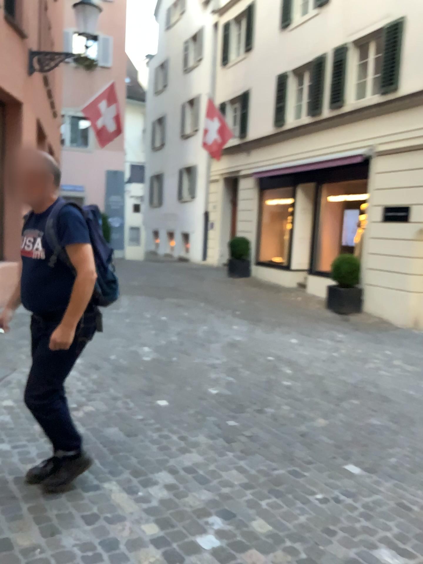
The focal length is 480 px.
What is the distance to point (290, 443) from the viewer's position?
11.1ft

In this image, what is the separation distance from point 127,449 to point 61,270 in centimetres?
132

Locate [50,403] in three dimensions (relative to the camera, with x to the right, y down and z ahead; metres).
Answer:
(-0.75, 0.60, 2.23)

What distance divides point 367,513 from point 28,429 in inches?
81.8

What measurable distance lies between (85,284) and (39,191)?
49cm

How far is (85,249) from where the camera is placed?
2.13 metres

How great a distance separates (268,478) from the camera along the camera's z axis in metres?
2.80

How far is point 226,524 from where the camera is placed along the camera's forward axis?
2262 mm

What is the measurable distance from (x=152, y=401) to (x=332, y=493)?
1634 millimetres

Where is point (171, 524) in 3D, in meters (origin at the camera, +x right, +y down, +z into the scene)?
(-0.18, 1.15, 2.20)

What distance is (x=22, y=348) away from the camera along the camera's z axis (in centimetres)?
478

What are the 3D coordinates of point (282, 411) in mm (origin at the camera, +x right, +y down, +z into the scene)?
(602, 1149, 4023)

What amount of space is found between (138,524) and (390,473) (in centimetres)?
179

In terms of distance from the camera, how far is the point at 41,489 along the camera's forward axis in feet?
7.59

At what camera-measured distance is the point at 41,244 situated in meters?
2.18

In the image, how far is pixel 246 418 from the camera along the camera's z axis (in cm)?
375

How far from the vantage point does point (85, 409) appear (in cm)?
346
